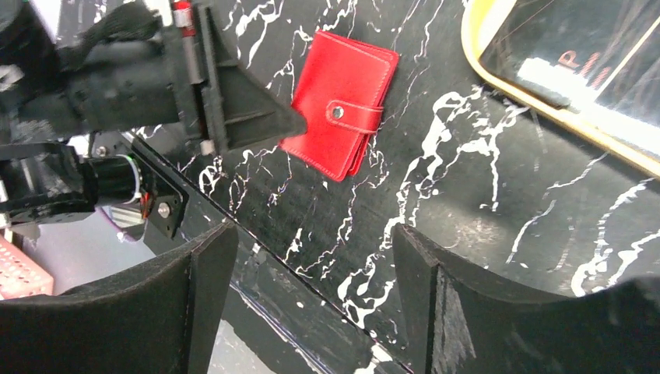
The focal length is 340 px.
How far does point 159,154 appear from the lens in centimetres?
42.3

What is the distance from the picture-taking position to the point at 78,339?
0.054m

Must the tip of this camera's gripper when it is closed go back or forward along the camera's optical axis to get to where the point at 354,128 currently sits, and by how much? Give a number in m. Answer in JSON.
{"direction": "forward", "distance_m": 0.117}

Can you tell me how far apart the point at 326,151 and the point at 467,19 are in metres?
0.140

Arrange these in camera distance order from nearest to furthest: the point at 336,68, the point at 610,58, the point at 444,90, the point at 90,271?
the point at 610,58
the point at 444,90
the point at 336,68
the point at 90,271

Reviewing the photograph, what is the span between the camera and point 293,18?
30.2 centimetres

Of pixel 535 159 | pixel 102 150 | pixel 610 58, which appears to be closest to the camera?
pixel 610 58

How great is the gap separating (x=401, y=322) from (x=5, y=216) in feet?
1.239

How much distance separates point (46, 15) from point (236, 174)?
44.8 cm

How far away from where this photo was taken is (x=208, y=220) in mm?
397

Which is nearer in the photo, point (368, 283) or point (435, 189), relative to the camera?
point (435, 189)

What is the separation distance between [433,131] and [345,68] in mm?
84

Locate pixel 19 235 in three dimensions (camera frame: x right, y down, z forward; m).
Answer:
(-0.642, 0.093, 0.688)

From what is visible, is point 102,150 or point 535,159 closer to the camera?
point 535,159

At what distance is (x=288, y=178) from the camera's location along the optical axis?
0.329 meters

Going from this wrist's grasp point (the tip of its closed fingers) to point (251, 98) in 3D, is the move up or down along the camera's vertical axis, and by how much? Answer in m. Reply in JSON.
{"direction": "up", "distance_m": 0.087}

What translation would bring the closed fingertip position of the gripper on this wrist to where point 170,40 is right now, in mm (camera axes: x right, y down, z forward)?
(-87, -106, 49)

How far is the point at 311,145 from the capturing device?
29.1 centimetres

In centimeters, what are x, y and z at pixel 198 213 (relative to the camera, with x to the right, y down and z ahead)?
(-15.8, 2.8, 40.3)

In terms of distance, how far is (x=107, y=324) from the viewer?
0.198ft

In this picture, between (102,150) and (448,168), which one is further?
(102,150)

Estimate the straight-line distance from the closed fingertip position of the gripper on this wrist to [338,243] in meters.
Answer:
0.165

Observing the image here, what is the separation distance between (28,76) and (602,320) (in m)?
0.227

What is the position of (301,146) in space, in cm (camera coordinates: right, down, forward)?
(-2.5, -3.8, 29.7)

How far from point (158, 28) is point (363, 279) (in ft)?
0.808

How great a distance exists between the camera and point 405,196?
10.76 inches

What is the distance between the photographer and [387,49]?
259 millimetres
